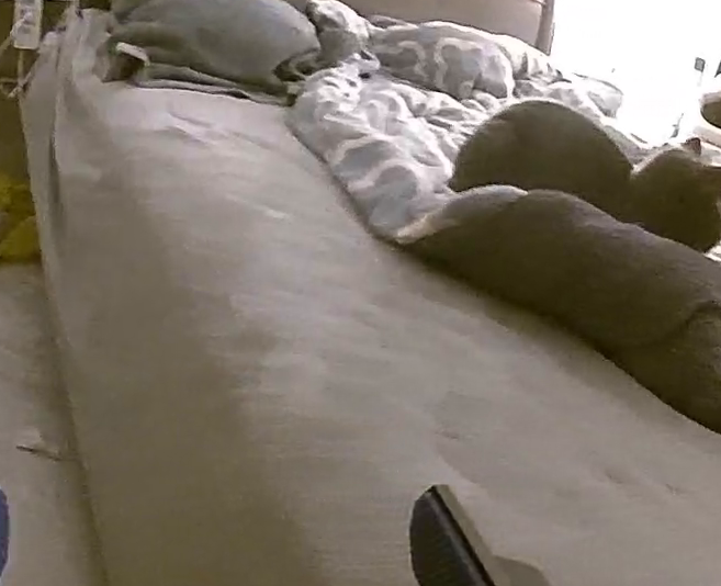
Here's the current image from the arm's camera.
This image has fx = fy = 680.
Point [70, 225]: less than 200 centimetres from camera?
Yes
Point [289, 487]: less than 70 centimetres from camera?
Yes
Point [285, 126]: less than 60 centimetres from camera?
No
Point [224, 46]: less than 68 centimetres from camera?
No
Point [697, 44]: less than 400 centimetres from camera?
Yes
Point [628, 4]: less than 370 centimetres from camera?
Yes
